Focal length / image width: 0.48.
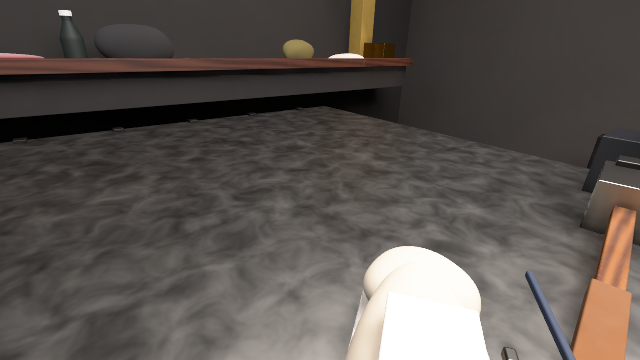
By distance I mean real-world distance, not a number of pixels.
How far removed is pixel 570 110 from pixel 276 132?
162.2 centimetres

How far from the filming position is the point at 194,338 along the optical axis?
0.31 metres

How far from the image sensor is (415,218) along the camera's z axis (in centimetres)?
54.5

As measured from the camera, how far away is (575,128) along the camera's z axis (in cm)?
168.5

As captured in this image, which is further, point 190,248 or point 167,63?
point 167,63

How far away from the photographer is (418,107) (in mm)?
2408

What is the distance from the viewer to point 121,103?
1060 millimetres

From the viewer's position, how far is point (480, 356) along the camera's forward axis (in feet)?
0.55

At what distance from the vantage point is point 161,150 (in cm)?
85.7

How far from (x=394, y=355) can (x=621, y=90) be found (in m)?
2.02

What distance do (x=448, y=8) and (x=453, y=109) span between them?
0.65 metres

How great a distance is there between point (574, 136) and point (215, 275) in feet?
6.61

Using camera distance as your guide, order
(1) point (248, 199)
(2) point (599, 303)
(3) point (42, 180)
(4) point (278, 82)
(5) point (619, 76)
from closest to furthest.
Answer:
(2) point (599, 303), (1) point (248, 199), (3) point (42, 180), (4) point (278, 82), (5) point (619, 76)

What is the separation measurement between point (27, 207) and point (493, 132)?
7.264 feet

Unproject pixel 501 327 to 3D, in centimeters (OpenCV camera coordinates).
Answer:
(19.2, 15.6, 33.4)

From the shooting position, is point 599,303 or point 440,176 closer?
point 599,303

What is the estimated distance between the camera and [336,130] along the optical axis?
3.640 ft

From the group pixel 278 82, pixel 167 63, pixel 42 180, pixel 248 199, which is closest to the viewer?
pixel 248 199

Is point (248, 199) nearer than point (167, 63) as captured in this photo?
Yes

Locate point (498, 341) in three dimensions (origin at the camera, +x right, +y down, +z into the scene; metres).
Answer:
(0.180, 0.163, 0.318)

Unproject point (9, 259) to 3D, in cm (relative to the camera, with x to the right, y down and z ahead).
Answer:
(-41.1, 10.5, 41.8)

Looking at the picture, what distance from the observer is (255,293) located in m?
0.37

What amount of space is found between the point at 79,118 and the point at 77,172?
736 mm
